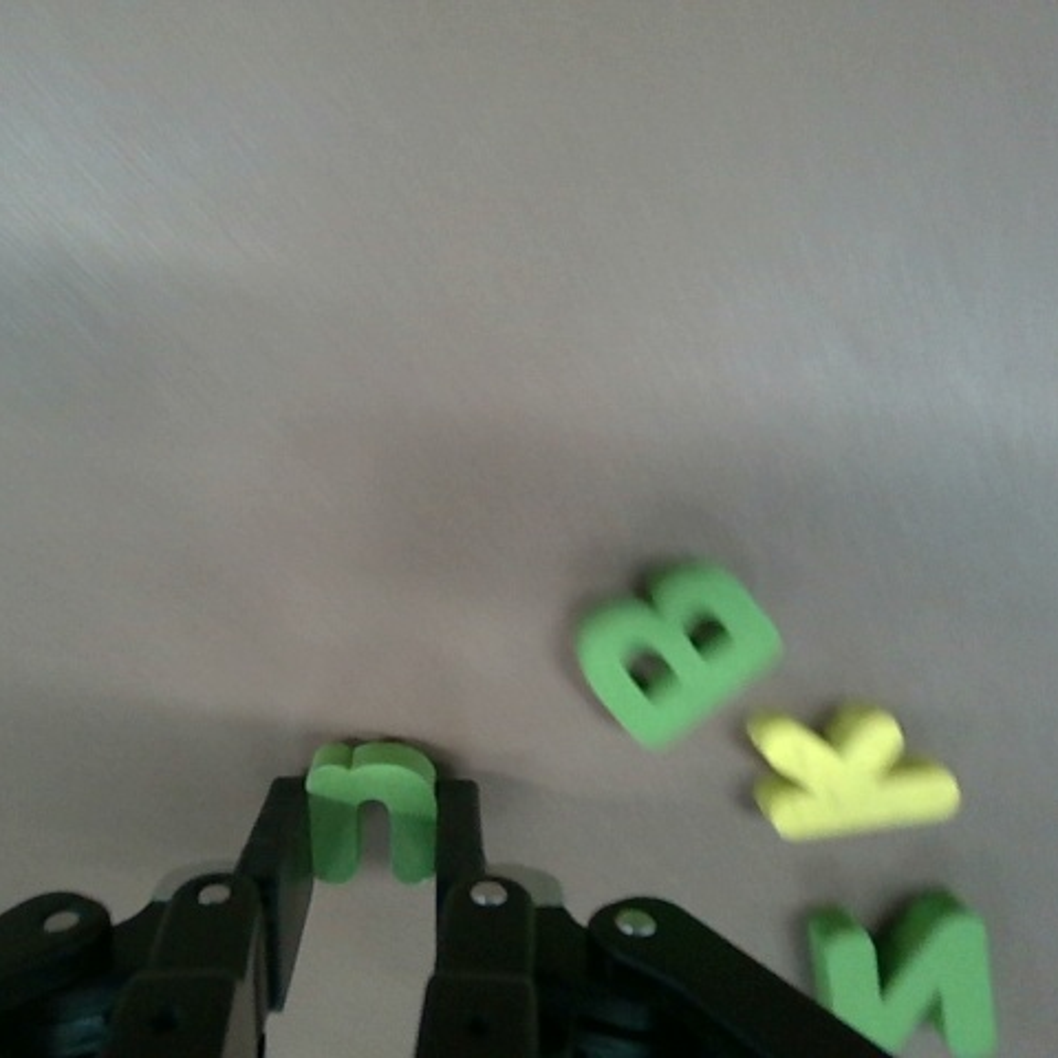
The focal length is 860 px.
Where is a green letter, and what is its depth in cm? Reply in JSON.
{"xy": [935, 968], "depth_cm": 15.8}
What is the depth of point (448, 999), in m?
0.09
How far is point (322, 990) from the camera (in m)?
0.17
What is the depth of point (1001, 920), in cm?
16.6
